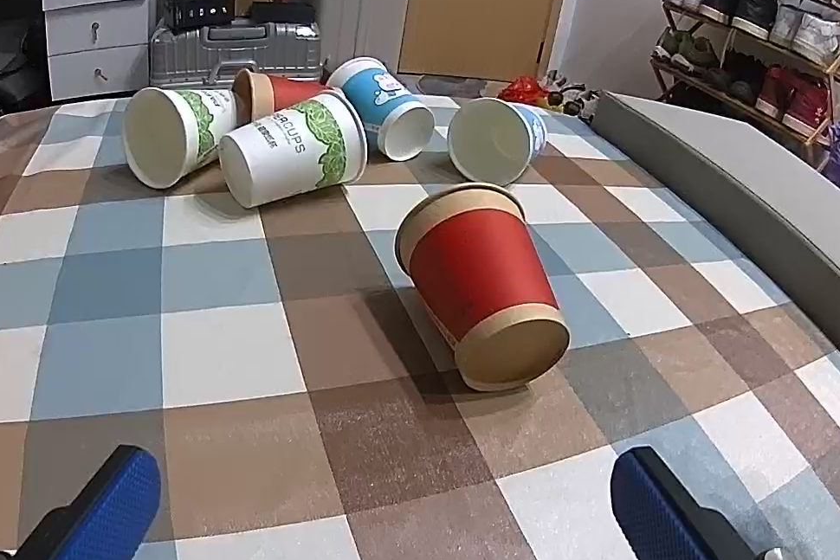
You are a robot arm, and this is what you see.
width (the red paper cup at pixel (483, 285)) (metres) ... 0.057
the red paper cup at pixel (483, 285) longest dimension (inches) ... 3.9
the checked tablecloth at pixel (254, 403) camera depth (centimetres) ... 21.8
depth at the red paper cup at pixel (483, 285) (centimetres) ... 22.4
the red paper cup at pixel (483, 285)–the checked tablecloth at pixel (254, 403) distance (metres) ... 0.109
